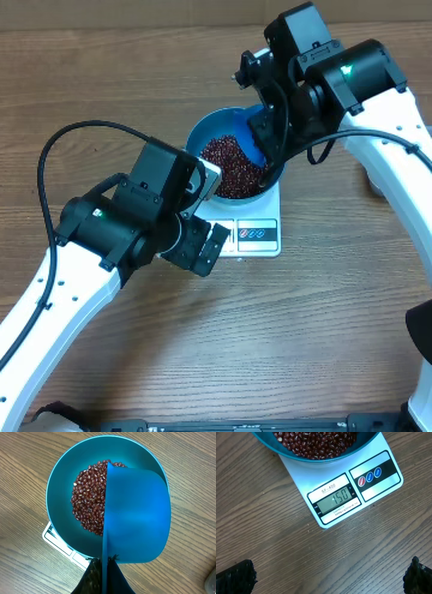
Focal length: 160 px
Need the closer of the beans at column 308, row 435 and the scale at column 345, row 485 to the camera.
Answer: The beans
Need the closer of the spot at pixel column 252, row 582 and the spot at pixel column 332, row 581 to the camera.
Answer: The spot at pixel column 252, row 582
Need the closer of the spot at pixel column 316, row 574 and the spot at pixel column 411, row 573 to the camera.
Answer: The spot at pixel column 411, row 573
How far does the camera sit from the wooden table at column 249, row 522, in inches?
Answer: 10.3 in
